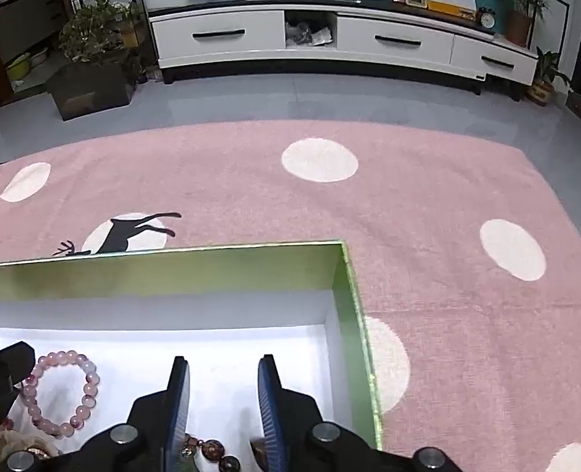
In terms of distance to the camera, between the point at (414, 332) and the point at (302, 48) the larger belongs to the point at (302, 48).
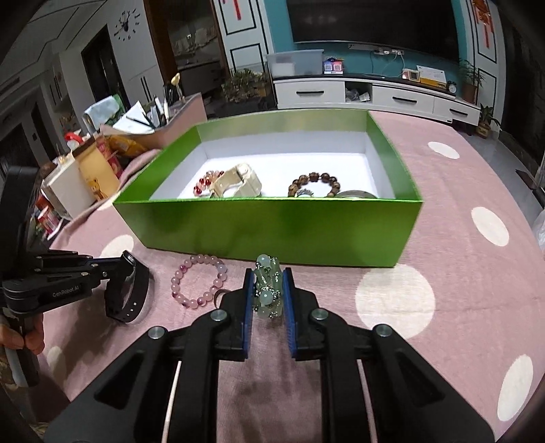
In terms of distance to the camera, between the point at (421, 271) and the point at (154, 74) the larger belongs to the point at (154, 74).
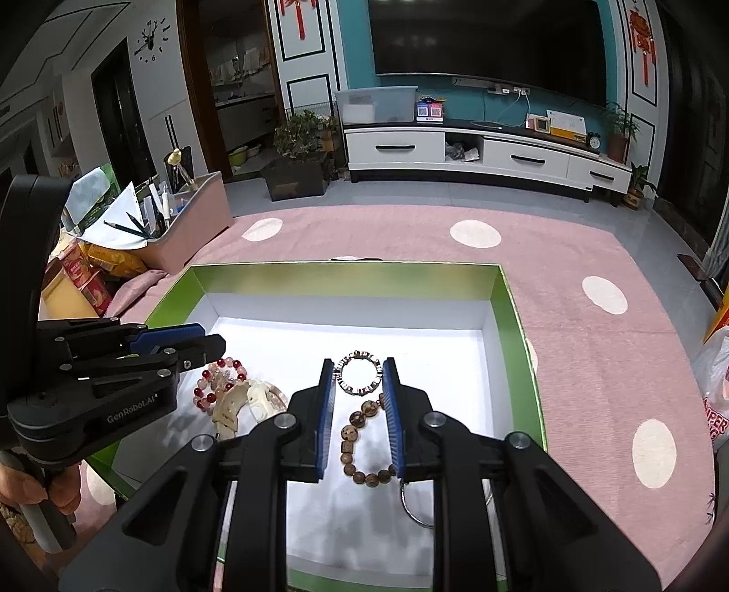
In terms of distance to the camera, between the point at (364, 319) and the point at (238, 516) the larger belongs to the point at (364, 319).
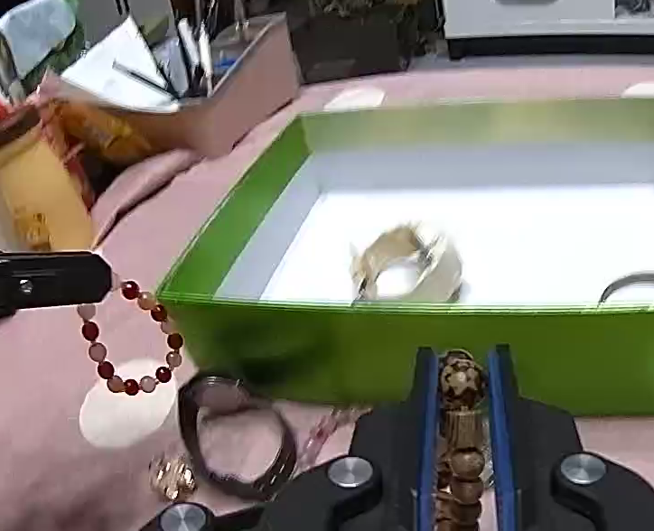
In terms of distance to the camera, between the point at (415, 10) and the point at (518, 113) the larger belongs to the point at (415, 10).
